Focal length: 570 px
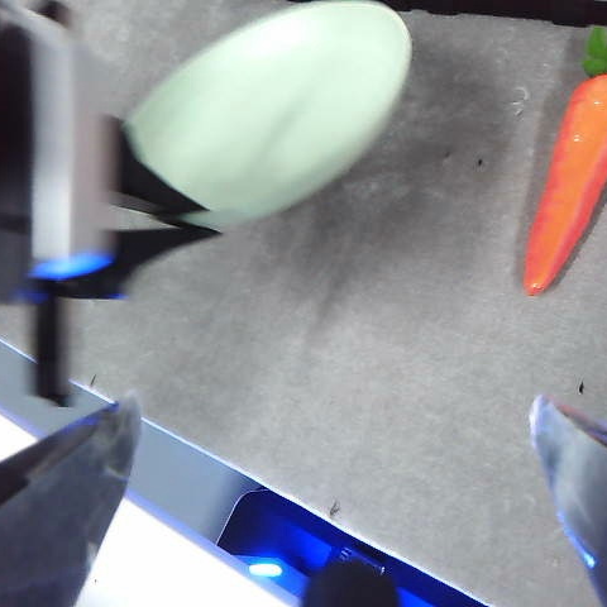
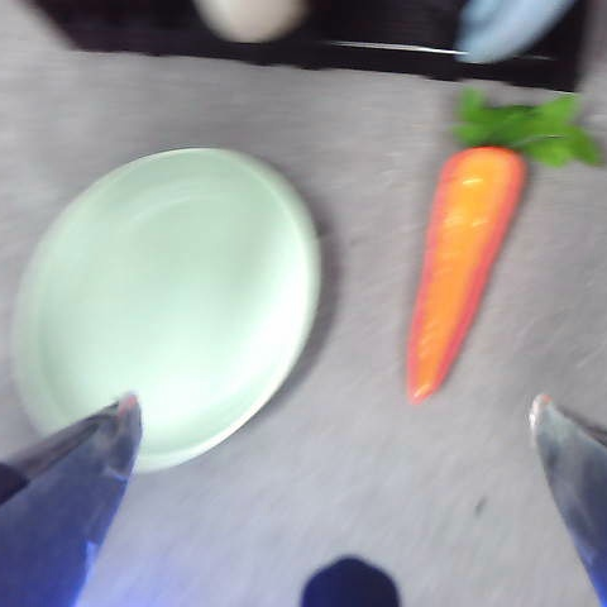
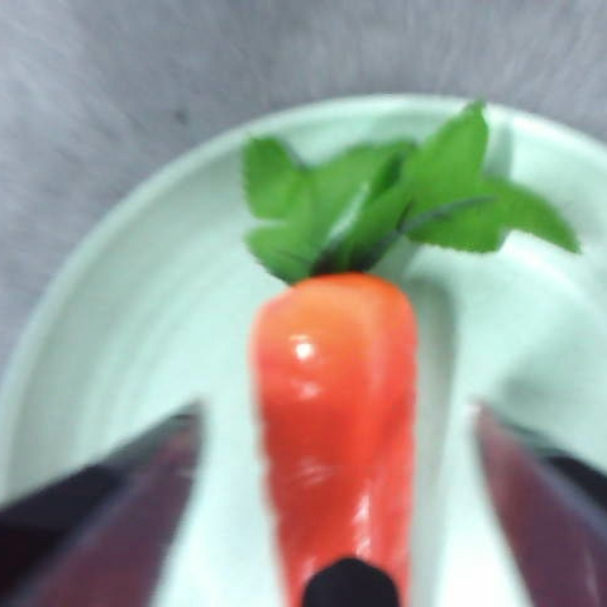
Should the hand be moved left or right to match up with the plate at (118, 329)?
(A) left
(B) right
A
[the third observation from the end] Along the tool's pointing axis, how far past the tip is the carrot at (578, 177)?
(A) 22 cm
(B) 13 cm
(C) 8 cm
A
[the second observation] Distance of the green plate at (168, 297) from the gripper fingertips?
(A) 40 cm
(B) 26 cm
B
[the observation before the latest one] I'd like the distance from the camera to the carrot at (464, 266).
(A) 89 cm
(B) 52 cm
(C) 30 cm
C
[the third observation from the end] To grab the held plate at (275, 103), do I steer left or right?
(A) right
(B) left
B
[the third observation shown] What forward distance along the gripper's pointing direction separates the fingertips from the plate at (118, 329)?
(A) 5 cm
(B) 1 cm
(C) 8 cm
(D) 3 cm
A
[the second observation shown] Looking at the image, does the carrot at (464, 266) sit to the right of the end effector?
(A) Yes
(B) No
A
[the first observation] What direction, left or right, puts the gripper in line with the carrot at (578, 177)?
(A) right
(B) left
A
